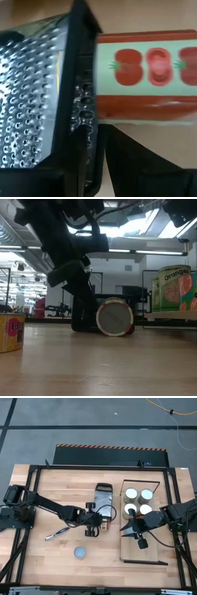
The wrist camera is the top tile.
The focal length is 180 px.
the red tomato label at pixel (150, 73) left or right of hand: right
